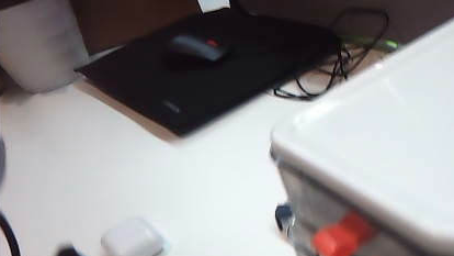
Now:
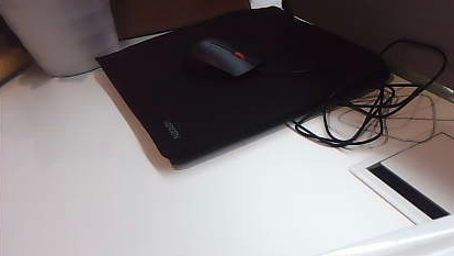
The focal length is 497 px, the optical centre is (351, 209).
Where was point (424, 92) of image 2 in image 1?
[373, 51]
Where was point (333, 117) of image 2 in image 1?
[304, 79]
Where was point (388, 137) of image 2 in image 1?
hidden
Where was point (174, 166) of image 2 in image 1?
[181, 136]
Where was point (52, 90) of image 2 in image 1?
[39, 104]
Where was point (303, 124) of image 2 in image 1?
[281, 88]
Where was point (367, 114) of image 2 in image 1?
[332, 74]
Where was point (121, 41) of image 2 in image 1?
[90, 55]
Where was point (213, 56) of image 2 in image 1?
[189, 48]
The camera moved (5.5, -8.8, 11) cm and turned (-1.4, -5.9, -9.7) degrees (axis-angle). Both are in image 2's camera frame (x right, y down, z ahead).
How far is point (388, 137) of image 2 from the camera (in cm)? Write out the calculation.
Match in image 1: hidden, so can't triangulate
Depth by eye ≈ 51.2 cm
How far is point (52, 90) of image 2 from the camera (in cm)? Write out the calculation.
Match in image 1: (39, 104)
Lens distortion: small
With the camera's turn undone = (39, 104) rotated by (1.4, 5.9, 9.7) degrees = (126, 53)
Shift in x = 126 − 52 = 74 px
Pixels from centre = 126 − 351 = -225 px
Depth = (focal length × move right − pixels from centre × move ahead) / shift = (497 × 5.5 − (-225) × 11) / 74 = (2733.5 − (-2475)) / 74 = 5208.5 / 74 = 70.4 cm
